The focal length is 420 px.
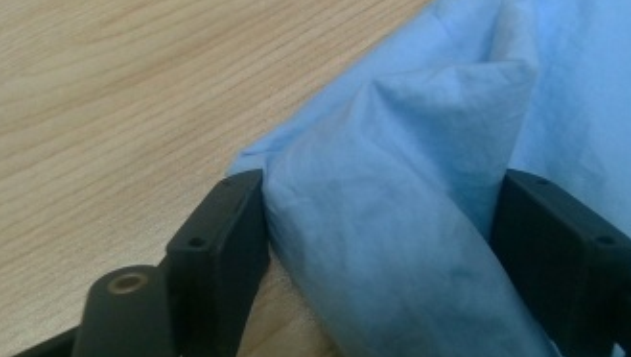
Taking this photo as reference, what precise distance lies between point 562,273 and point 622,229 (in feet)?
0.113

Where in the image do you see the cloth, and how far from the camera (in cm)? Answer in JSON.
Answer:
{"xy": [392, 235], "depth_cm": 8.2}

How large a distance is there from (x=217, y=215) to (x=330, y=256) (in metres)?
0.024

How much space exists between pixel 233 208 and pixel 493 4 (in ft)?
0.292

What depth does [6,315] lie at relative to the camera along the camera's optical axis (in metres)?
0.104

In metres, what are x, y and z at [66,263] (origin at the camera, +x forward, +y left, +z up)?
(0.108, 0.063, -0.022)

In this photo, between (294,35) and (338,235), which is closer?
(338,235)

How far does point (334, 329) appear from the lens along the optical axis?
90mm

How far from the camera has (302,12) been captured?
0.421 ft

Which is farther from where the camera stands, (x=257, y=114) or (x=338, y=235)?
(x=257, y=114)

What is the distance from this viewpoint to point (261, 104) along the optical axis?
0.120 meters

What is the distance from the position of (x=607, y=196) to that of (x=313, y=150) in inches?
2.76

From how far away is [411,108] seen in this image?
0.089 metres

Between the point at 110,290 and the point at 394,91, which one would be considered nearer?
the point at 110,290

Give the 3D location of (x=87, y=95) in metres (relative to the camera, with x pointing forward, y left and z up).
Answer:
(0.121, 0.065, 0.024)

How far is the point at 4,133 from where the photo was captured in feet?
0.388

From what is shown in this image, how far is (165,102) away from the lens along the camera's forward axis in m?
0.120

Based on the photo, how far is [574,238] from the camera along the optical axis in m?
0.069
